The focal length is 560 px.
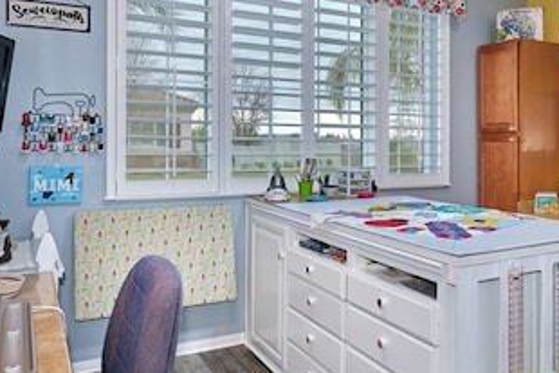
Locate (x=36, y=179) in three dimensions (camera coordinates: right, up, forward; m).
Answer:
(-1.25, 0.05, 3.13)

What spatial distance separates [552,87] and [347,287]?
2.75 metres

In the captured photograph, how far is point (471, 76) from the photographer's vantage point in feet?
14.0

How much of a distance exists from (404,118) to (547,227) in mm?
1991

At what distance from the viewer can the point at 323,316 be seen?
2599 millimetres

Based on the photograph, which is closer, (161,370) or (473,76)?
(161,370)

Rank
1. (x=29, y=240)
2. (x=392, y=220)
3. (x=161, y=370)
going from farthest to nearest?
(x=29, y=240) > (x=392, y=220) > (x=161, y=370)

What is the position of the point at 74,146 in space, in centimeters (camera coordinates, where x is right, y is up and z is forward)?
(-109, 23, 318)

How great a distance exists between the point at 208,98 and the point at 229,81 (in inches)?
6.6

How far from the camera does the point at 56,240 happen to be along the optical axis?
3210 millimetres

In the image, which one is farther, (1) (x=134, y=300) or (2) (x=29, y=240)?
(2) (x=29, y=240)

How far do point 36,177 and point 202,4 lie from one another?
1.34 meters

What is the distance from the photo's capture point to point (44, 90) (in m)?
3.12

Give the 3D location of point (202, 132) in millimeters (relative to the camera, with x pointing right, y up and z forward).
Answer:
(-448, 339, 3448)

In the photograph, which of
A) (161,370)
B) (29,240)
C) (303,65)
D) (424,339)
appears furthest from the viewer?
(303,65)

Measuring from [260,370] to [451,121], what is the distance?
2.30 meters

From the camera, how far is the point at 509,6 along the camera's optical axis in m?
4.40

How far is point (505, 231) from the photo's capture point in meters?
2.09

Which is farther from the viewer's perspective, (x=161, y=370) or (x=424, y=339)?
(x=424, y=339)

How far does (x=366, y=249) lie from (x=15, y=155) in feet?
6.40

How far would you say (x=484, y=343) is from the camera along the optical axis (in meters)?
1.87

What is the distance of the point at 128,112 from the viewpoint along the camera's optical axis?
129 inches

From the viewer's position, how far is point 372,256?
2.24 metres
